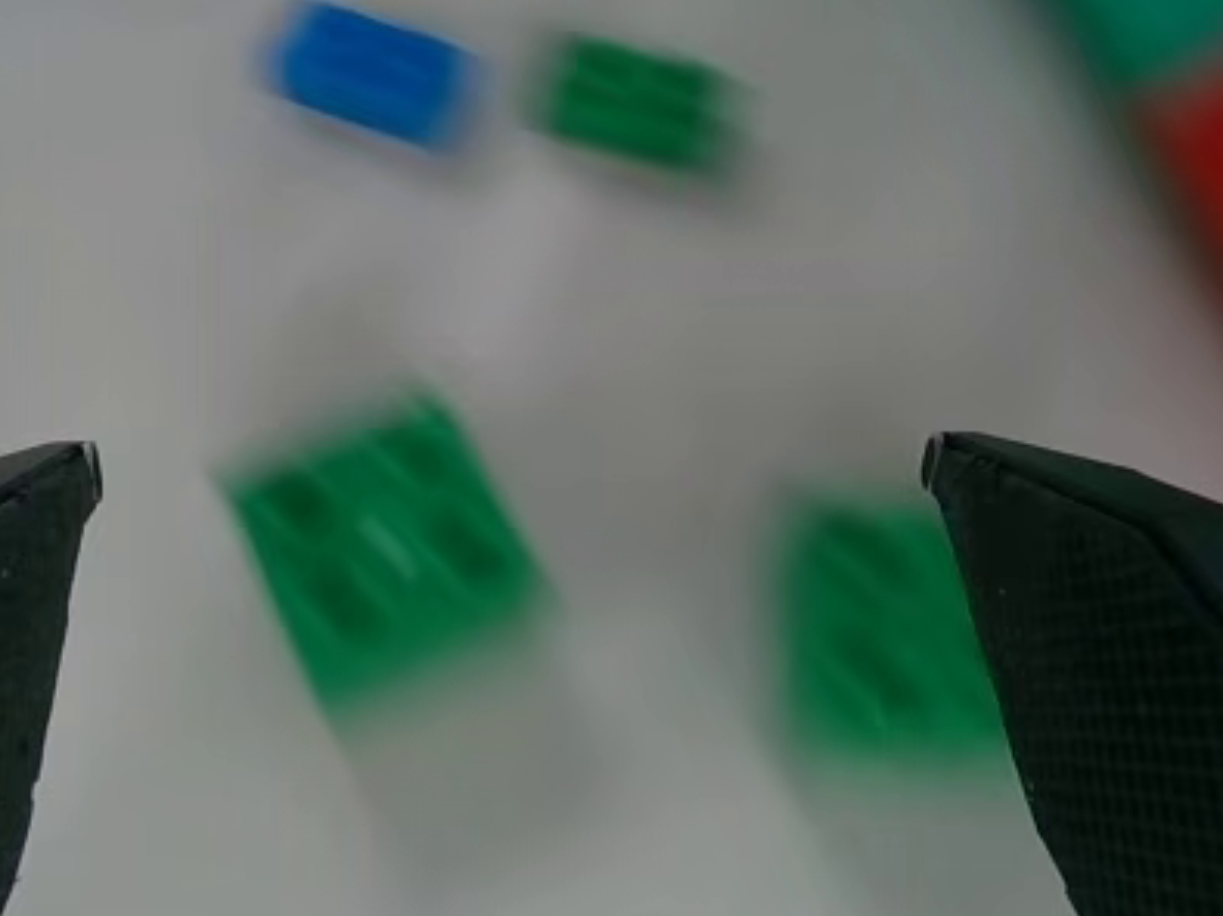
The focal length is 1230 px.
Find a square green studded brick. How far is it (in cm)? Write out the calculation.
Position in the image: (398, 566)
Edge pixels: (335, 437), (439, 659)
Apparent span = √((439 − 335)² + (659 − 437)²) = 245 px
Actual span ≈ 3.3 cm
Depth = focal length × actual span / apparent span = 1230 × 3.3 / 245 = 16.6 cm
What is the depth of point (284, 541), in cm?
15.8
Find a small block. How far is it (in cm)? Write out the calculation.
Position in the image: (364, 69)
Edge pixels: (283, 44), (463, 104)
Apparent span = √((463 − 283)² + (104 − 44)²) = 190 px
Actual span ≈ 3.3 cm
Depth = focal length × actual span / apparent span = 1230 × 3.3 / 190 = 21.4 cm
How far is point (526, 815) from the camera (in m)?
0.161
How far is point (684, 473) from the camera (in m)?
0.184
